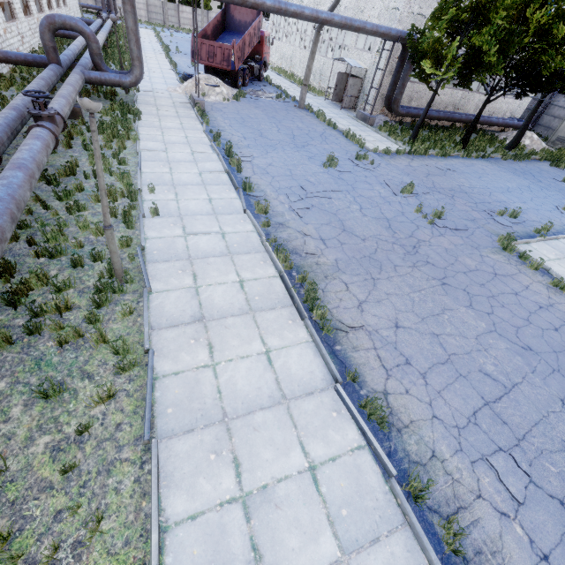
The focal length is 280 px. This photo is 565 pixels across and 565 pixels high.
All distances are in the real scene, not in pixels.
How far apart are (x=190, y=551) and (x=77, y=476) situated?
5.59 feet

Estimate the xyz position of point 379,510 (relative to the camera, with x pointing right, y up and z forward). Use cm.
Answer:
(131, -310, 383)

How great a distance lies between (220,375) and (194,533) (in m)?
2.05

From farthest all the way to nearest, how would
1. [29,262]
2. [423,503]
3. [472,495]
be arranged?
1. [29,262]
2. [472,495]
3. [423,503]

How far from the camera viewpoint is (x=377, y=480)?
4090 mm

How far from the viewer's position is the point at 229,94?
801 inches

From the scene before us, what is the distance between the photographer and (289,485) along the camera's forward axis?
12.7 feet

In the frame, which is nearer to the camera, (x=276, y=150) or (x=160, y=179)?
(x=160, y=179)

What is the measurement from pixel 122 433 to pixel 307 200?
8.72 metres

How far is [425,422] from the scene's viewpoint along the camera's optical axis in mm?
4852

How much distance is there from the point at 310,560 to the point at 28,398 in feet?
14.5

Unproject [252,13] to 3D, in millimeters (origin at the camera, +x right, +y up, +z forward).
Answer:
(-2364, 21484, 22578)

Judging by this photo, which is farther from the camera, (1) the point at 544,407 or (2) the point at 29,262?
(2) the point at 29,262

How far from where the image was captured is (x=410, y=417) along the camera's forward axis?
192 inches

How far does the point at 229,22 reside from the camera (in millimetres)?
23250

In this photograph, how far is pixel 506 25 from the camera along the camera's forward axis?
15.1 m

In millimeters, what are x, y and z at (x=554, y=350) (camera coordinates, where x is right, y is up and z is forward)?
(6406, -1609, 6645)

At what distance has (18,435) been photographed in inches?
150

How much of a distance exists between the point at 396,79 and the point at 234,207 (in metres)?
19.4

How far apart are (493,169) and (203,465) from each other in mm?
21812

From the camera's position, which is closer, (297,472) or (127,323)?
(297,472)

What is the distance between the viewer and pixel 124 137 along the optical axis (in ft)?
38.0

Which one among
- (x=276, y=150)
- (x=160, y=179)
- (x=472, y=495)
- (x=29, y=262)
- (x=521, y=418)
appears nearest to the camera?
(x=472, y=495)
